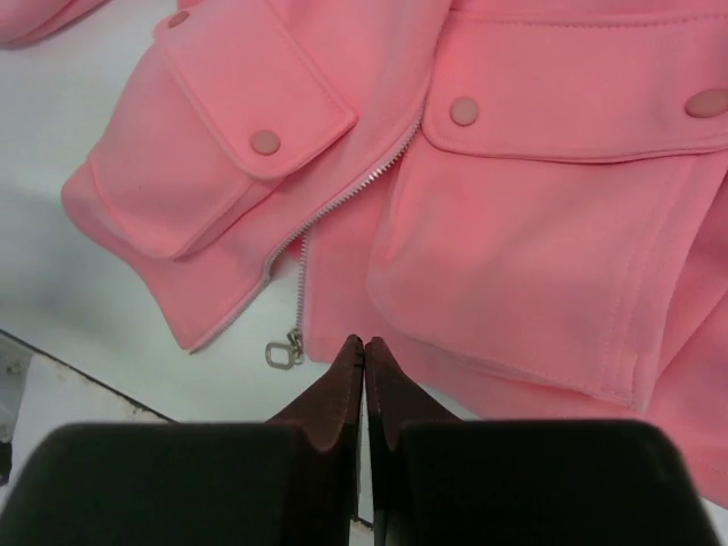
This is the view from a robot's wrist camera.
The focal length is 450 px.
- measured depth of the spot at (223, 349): 32cm
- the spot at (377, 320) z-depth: 27cm
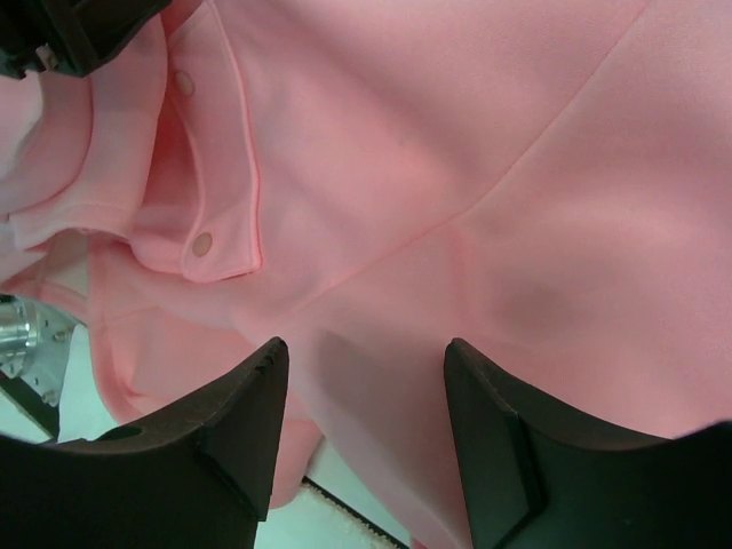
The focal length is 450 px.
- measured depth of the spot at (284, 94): 22cm
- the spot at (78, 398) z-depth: 39cm
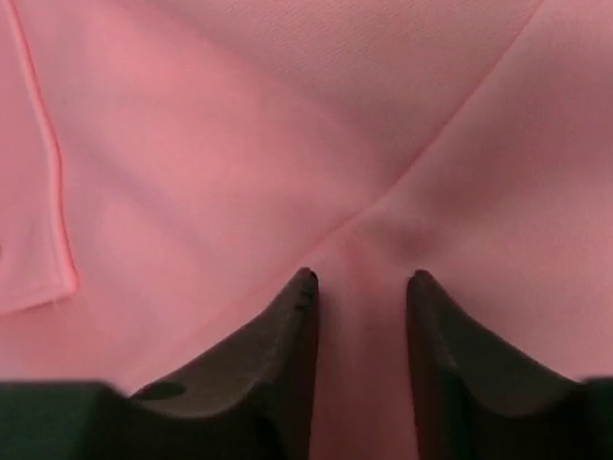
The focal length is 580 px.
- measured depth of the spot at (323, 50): 15cm
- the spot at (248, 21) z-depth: 16cm
